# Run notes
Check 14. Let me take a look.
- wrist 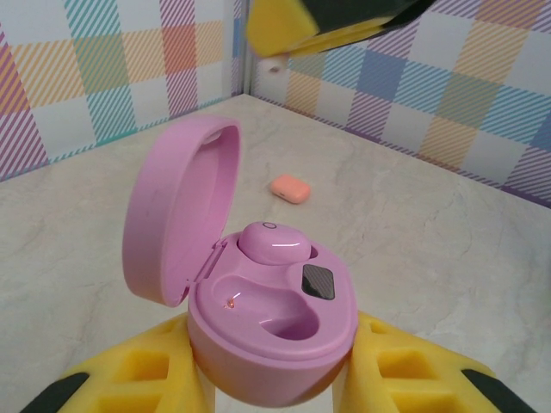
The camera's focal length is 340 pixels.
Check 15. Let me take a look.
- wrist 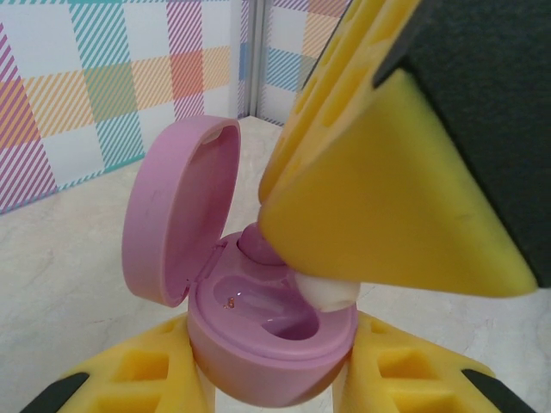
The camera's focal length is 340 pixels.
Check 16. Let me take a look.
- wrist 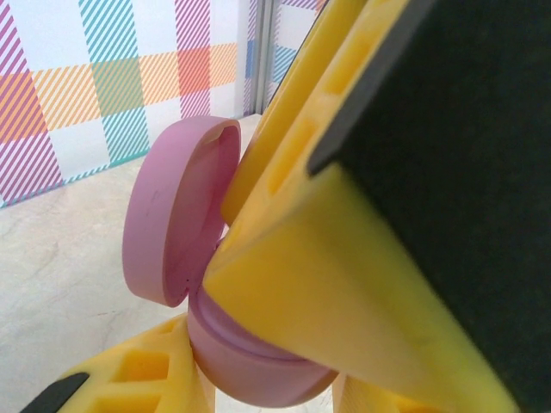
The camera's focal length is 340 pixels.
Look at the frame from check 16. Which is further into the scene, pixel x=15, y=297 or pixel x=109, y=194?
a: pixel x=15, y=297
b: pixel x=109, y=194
b
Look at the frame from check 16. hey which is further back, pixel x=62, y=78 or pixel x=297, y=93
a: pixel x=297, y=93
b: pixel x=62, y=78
b
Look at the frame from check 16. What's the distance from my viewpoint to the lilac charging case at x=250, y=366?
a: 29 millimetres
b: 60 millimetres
b
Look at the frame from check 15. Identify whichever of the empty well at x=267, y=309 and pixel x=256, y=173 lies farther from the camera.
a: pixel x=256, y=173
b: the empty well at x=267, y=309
a
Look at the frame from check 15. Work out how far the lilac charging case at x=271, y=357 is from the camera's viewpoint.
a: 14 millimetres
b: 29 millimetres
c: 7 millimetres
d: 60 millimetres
d
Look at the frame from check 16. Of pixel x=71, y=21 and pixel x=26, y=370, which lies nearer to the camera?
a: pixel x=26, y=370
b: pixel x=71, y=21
a
